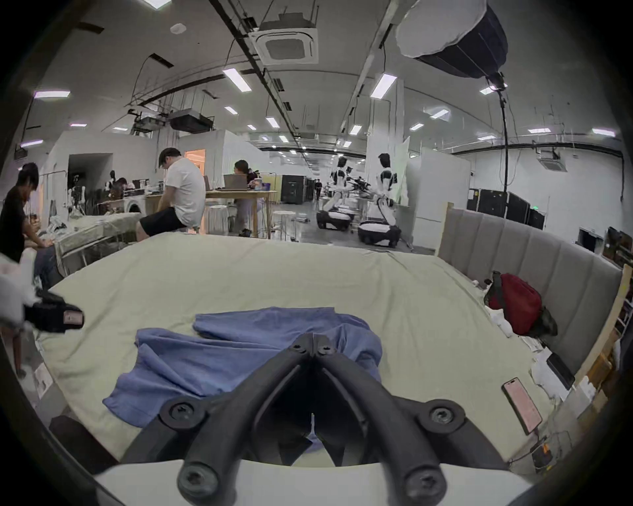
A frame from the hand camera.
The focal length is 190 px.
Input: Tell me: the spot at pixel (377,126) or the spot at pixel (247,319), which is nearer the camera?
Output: The spot at pixel (247,319)
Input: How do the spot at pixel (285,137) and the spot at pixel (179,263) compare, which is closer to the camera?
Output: The spot at pixel (179,263)
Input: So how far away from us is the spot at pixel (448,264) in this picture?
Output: 94 centimeters
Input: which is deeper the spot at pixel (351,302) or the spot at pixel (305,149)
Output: The spot at pixel (305,149)
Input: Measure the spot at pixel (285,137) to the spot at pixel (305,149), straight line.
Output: 113 centimeters
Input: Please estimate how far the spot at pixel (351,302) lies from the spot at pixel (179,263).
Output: 72 centimeters
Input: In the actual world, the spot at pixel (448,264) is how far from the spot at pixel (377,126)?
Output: 577 centimeters
